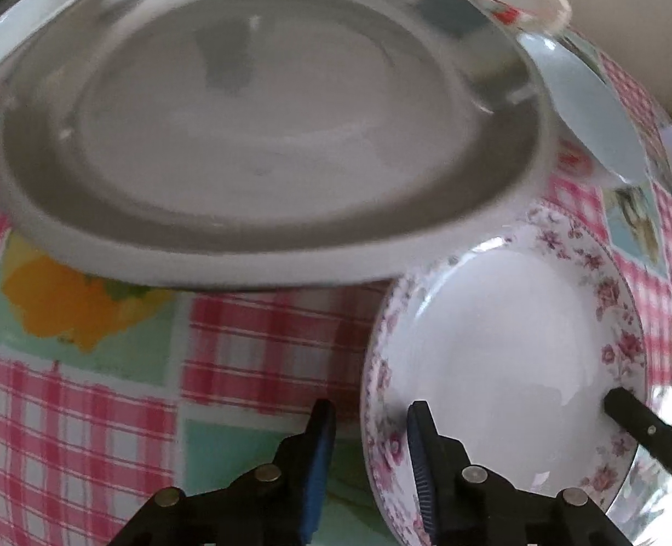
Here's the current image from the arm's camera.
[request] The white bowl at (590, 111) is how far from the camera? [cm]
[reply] 16.9 cm
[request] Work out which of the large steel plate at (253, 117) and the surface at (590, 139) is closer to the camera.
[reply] the large steel plate at (253, 117)
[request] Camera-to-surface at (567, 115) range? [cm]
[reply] 17.2 cm
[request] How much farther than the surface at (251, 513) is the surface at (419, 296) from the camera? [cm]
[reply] 6.5 cm
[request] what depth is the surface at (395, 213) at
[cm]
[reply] 11.1 cm
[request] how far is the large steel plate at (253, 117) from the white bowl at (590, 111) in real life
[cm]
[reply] 22.2 cm
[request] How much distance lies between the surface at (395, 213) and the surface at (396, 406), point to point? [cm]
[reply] 6.9 cm
